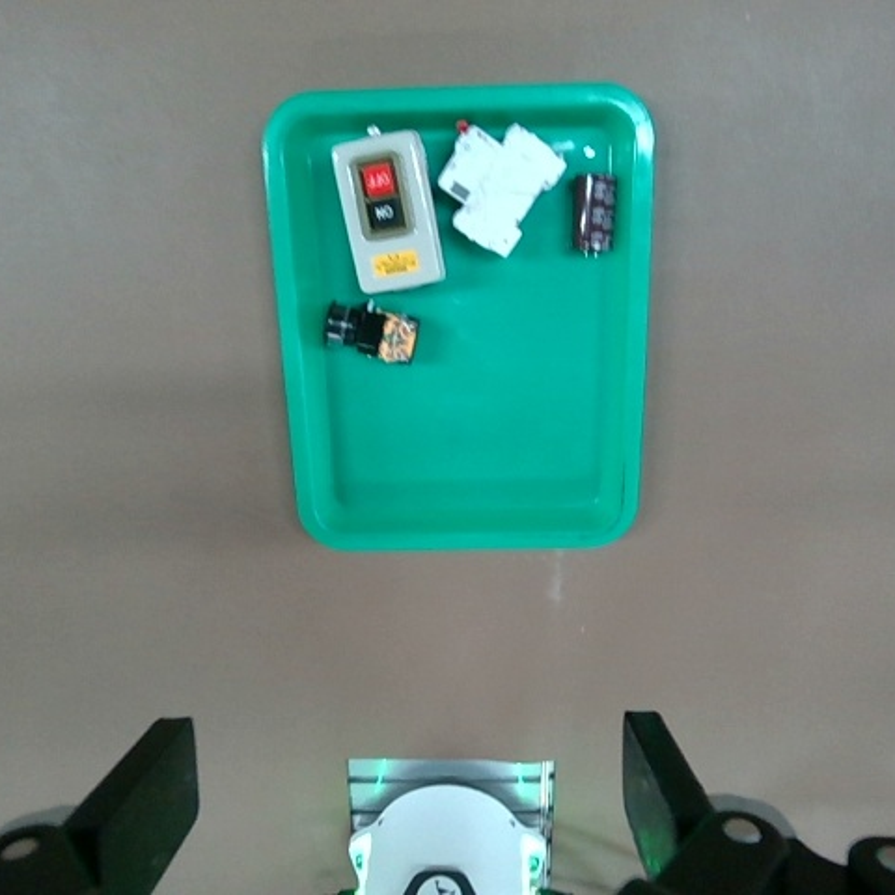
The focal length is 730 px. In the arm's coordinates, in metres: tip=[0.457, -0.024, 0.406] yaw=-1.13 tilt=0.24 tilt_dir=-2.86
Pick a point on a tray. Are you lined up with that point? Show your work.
Tray: pixel (496, 442)
Going straight down, the gripper lands at: (464, 366)
Gap right in the image ≈ 0.024 m
Gap up in the image ≈ -0.061 m
Image right, in the arm's axes = (cos(yaw), sin(yaw)) = (cos(-1.13), sin(-1.13)) = (0.427, -0.904)
Image up, in the arm's axes = (-sin(yaw), cos(yaw)) = (0.904, 0.427)
Move = gap right × image right + gap up × image up = 0.024 × (0.427, -0.904) + (-0.061) × (0.904, 0.427) = (-0.045, -0.048) m
Target = tip + move = (0.457, -0.024) + (-0.045, -0.048) = (0.412, -0.072) m
Distance to move = √((-0.045)² + (-0.048)²) = 0.066 m
Lined up (within 0.02 m)? 0.066 ≥ 0.02, so no
